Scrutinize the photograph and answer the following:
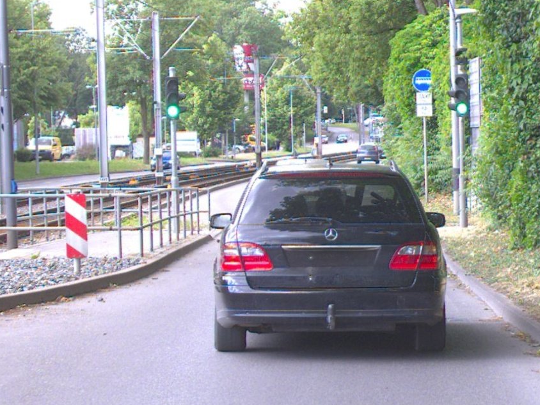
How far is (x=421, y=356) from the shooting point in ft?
54.5

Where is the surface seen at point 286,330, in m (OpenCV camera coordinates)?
(0.12, 0.92, 15.98)

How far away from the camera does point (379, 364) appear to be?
52.4ft

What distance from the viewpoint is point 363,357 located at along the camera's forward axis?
16679 mm

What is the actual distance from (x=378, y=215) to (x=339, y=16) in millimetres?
63351

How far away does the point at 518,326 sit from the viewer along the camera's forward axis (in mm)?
19555

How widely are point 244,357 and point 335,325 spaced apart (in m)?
1.26

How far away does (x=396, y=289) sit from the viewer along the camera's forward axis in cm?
1555

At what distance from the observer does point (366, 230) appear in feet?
51.2

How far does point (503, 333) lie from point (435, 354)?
2.61 metres

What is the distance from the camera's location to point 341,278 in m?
15.6

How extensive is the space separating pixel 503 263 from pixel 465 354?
11783mm

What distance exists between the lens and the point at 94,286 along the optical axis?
24.3m

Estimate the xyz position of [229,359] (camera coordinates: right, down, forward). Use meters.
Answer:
(-0.30, 1.17, 16.46)

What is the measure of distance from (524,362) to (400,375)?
1328mm

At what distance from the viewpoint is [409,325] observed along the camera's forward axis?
15.6 metres

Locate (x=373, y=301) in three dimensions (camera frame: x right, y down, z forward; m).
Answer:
(0.73, 0.70, 15.51)
